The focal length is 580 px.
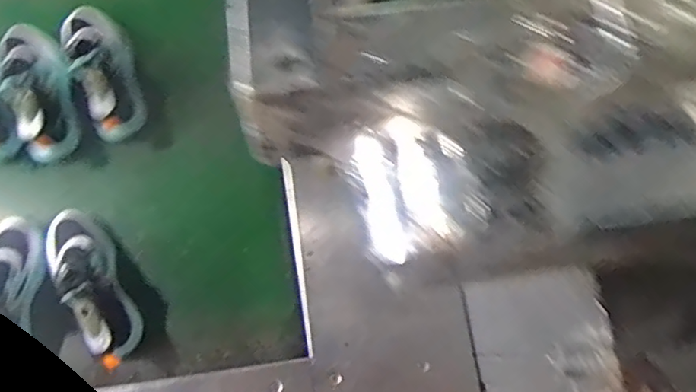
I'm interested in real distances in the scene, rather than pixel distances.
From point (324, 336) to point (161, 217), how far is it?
0.315m

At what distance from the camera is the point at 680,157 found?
0.258 m

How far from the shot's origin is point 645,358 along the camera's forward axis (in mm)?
453

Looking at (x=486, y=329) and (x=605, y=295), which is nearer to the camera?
(x=605, y=295)

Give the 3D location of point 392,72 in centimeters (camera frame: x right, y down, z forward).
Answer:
(2.1, -5.7, 26.8)

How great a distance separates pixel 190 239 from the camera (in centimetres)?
90.4

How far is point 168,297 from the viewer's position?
89.1 cm

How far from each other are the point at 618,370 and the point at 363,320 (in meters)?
0.444

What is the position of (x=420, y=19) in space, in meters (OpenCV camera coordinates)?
(0.034, -0.083, 0.272)

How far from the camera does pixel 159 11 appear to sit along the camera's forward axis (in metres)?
1.066

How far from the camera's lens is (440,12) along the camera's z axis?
0.273m

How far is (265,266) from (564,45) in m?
0.695

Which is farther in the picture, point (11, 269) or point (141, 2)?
point (141, 2)

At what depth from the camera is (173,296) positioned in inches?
35.14

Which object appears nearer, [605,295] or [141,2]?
[605,295]

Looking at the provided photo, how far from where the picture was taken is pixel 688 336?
18.48 inches

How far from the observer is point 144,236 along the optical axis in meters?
0.901

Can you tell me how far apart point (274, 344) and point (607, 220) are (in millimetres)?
688

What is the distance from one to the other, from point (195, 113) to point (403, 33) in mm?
733

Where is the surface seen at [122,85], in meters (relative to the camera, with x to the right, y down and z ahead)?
(-0.352, -0.172, 0.897)

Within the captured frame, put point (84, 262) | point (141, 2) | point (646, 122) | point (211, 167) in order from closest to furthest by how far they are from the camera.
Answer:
point (646, 122)
point (84, 262)
point (211, 167)
point (141, 2)

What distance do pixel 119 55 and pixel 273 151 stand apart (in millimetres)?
737

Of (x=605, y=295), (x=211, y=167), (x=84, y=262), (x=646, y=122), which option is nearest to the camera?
(x=646, y=122)
